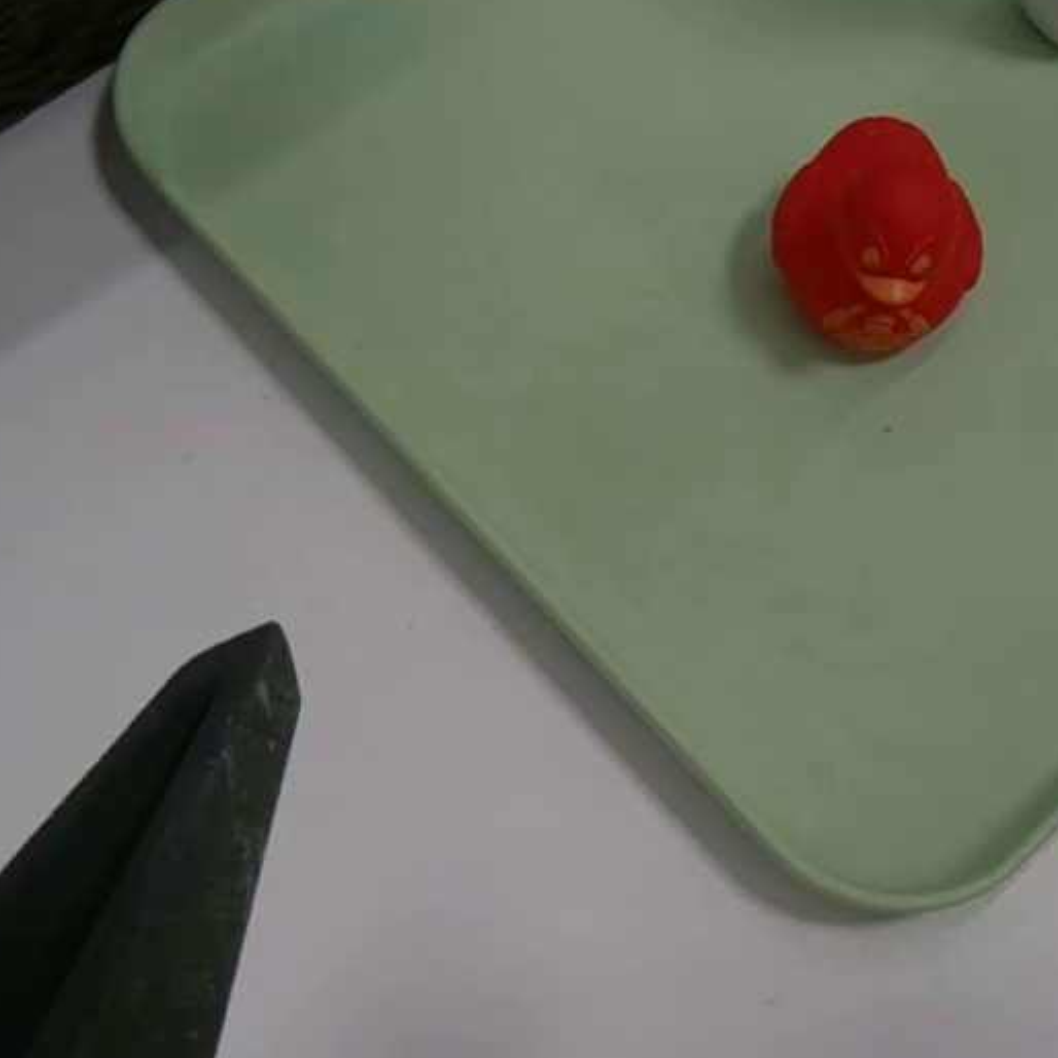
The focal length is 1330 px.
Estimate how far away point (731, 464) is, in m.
0.292
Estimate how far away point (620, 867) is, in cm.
26.6
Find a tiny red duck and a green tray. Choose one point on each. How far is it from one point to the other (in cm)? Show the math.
Tiny red duck: pixel (879, 241), depth ≈ 27.0 cm
Green tray: pixel (906, 571), depth ≈ 28.8 cm
Difference in the image plane ≈ 6.6 cm
Depth difference = 28.8 - 27.0 = 1.8 cm
Distance = √(difference in the image plane² + depth difference²) = √(6.6² + 1.8²) = 6.8 cm
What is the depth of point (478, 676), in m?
0.275
